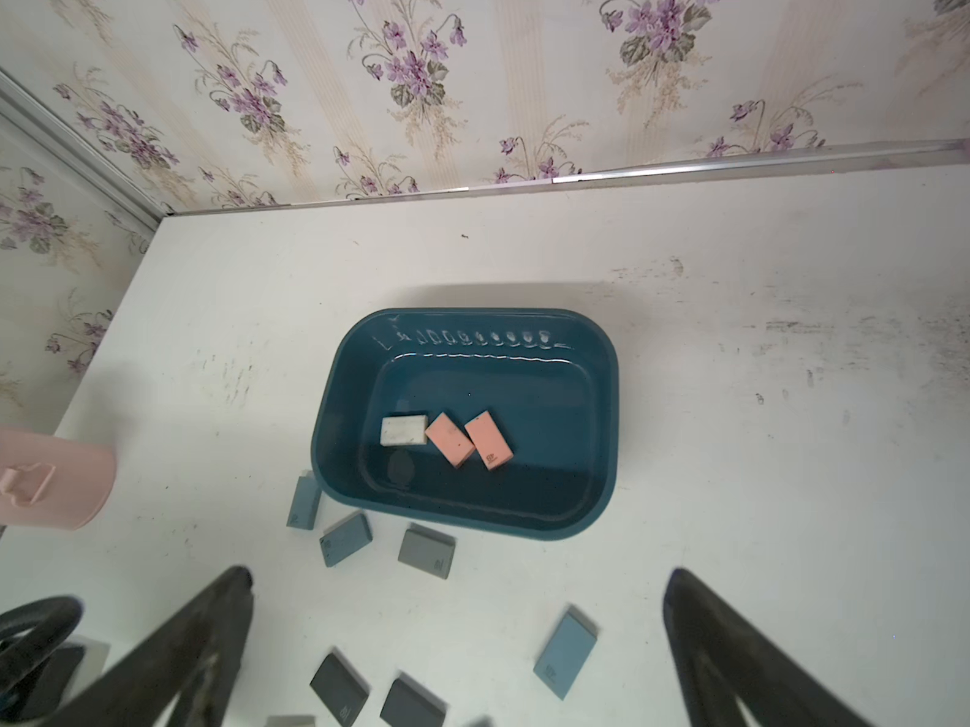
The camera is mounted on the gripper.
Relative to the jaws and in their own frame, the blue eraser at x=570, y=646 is 8.5 cm to the right, 21.5 cm down and 11.5 cm forward.
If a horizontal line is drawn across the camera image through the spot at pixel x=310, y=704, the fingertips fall above it.
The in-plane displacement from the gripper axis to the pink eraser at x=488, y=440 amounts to 3.2 cm to the right and 13.4 cm down.
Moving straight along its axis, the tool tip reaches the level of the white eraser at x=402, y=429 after 25.8 cm.
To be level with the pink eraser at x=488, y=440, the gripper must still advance 23.2 cm.
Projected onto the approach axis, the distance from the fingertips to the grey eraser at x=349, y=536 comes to 20.1 cm.
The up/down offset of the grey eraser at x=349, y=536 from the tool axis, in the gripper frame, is 21.2 cm down.
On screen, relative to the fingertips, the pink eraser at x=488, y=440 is higher.
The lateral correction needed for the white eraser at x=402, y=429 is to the left.
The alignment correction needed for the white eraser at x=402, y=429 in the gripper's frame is 4.6 cm to the left and 14.4 cm down.
